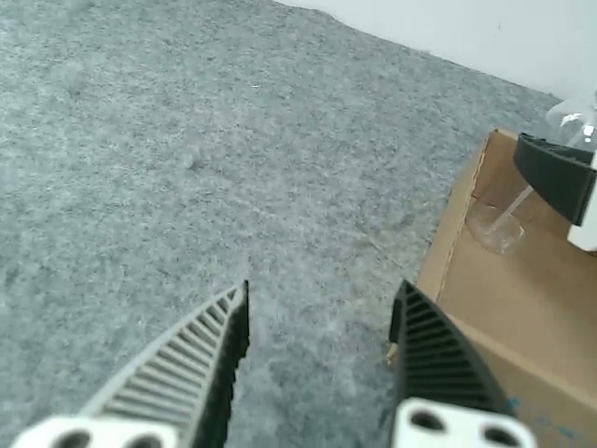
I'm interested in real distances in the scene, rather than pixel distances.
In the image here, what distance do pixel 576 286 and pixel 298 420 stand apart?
7.58 inches

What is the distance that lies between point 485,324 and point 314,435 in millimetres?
114

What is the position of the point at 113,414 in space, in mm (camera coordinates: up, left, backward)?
(-34, 33, -77)

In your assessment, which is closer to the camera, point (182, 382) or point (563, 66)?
point (182, 382)

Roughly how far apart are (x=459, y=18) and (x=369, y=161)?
22.5 centimetres

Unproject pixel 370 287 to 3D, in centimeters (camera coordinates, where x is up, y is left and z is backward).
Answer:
(-3.0, -3.8, -21.7)

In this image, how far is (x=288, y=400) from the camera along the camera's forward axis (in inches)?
6.95

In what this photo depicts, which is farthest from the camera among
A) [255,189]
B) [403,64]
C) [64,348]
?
[403,64]

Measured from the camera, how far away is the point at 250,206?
0.235m

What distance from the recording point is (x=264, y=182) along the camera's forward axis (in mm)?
248

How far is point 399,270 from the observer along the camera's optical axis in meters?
0.227

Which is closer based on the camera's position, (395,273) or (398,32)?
(395,273)

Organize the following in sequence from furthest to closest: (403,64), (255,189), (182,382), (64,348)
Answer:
1. (403,64)
2. (255,189)
3. (64,348)
4. (182,382)

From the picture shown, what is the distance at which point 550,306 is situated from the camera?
24.2cm

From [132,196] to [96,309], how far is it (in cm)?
6.6

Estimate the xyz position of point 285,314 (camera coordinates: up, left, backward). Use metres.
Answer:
(-0.040, 0.005, -0.199)

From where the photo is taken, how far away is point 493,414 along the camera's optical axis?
8.0 centimetres

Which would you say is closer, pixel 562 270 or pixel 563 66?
pixel 562 270

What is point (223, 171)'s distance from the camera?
24.8cm

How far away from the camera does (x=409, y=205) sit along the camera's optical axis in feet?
0.855

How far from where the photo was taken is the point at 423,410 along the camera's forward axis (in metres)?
0.078

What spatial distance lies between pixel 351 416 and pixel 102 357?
0.107 meters

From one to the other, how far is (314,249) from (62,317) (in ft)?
0.399
